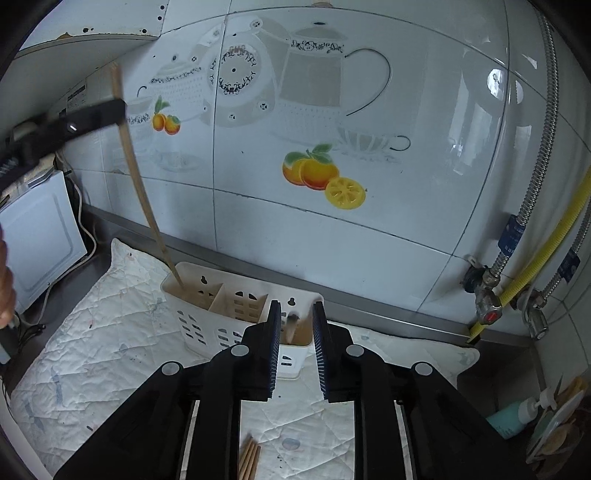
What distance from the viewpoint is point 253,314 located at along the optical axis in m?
0.315

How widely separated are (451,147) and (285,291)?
0.847 feet

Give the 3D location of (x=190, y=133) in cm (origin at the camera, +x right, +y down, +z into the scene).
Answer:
(-14.3, -16.1, 25.7)

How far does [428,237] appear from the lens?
9.50 inches

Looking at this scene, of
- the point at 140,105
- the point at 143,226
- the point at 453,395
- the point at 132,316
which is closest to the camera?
the point at 453,395

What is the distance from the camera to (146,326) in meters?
0.333

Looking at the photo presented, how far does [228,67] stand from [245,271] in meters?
0.289

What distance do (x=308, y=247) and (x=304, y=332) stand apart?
0.369 ft

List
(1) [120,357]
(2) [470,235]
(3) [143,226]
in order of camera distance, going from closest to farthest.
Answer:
(2) [470,235]
(1) [120,357]
(3) [143,226]

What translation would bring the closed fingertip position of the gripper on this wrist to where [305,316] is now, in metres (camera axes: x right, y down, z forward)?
(0.012, 0.050, 0.164)

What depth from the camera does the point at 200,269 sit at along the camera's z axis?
285 mm

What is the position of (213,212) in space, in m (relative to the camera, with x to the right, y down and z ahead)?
(-0.121, -0.058, 0.319)

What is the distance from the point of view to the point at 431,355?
293 millimetres

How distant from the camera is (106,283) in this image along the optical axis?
38.2 cm

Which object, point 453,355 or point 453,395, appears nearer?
point 453,395

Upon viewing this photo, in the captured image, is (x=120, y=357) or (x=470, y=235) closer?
(x=470, y=235)

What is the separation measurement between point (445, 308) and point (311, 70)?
0.364m

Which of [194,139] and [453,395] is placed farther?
[194,139]

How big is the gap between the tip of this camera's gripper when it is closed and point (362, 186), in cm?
16.9

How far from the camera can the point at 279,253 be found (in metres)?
0.324

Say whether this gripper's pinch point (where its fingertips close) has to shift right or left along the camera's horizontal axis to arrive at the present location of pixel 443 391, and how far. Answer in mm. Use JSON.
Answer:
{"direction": "right", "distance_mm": 42}

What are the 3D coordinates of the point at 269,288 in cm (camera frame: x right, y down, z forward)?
(-3.3, 4.8, 28.4)

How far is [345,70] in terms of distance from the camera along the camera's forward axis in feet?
0.562

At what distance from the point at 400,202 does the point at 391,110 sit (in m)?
0.102

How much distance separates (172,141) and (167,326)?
0.309m

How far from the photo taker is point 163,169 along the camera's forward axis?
303mm

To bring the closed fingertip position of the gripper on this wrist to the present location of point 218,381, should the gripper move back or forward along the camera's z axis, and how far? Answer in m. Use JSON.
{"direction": "back", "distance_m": 0.073}
